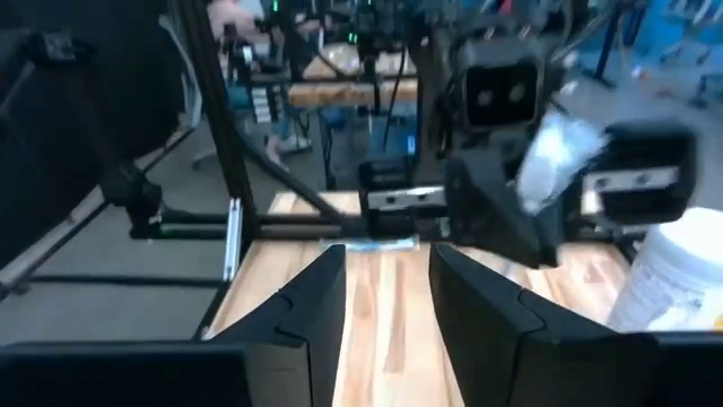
**How far to go forward till I'm level with the white cylinder near (676, 270)?
a: 10 inches b: 5 inches**
a: 10 inches

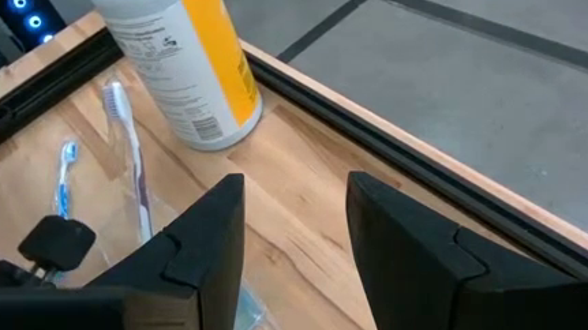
**How far to go forward till I'm level with the yellow label near (203, 3)?
a: 23 inches b: 6 inches c: 47 inches d: 12 inches**
d: 12 inches

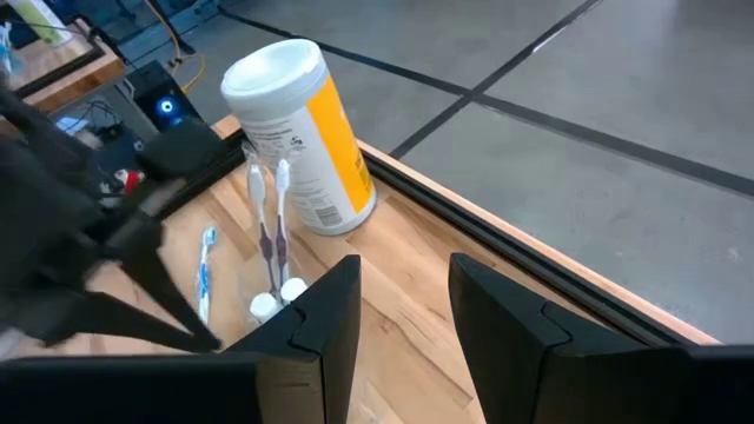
**How far to go forward till I'm level with the yellow label near (325, 107)?
a: 5 inches b: 12 inches c: 8 inches d: 17 inches**
b: 12 inches

